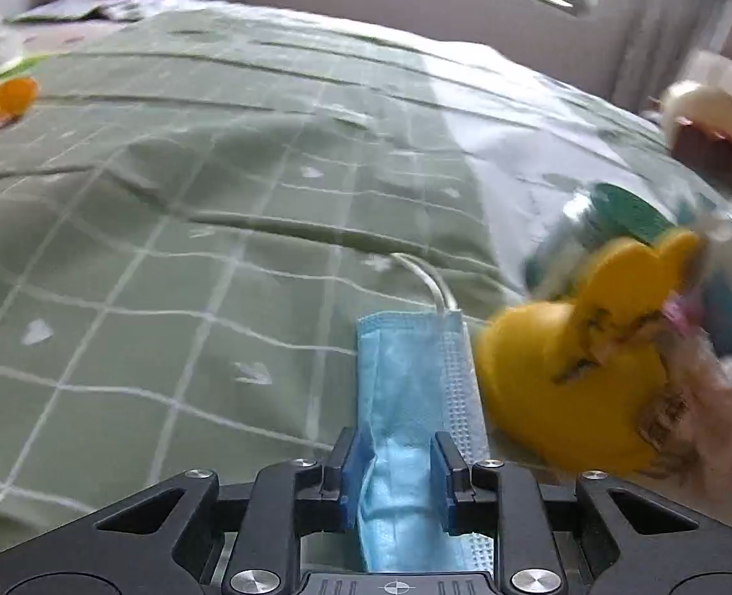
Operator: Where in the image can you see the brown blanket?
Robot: The camera can't see the brown blanket from here.
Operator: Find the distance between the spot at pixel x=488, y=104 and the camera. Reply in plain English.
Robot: The z-distance from the camera to the spot at pixel x=488, y=104 is 630 millimeters.
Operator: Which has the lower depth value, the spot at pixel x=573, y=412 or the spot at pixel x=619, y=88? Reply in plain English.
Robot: Weighing the spot at pixel x=573, y=412 against the spot at pixel x=619, y=88 for camera distance, the nearer is the spot at pixel x=573, y=412.
